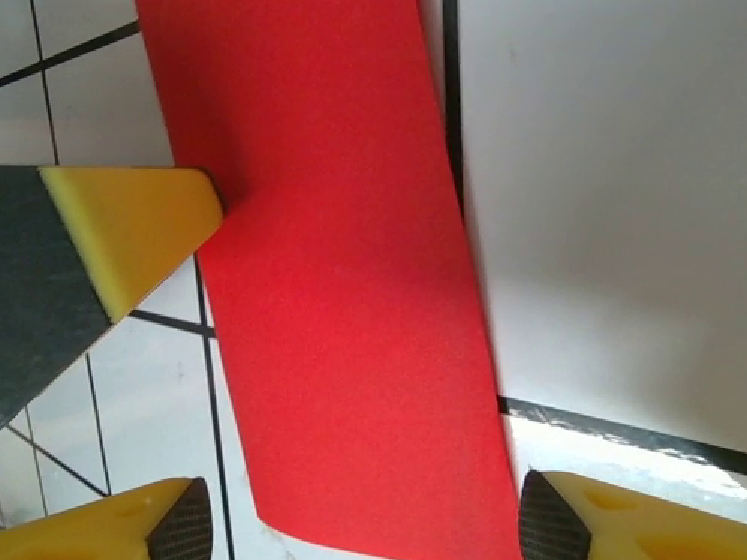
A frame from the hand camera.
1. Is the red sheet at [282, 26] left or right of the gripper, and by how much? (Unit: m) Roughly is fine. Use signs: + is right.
-0.02
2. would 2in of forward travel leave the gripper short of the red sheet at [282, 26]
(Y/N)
Y
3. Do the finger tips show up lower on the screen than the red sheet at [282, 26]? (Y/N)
Y
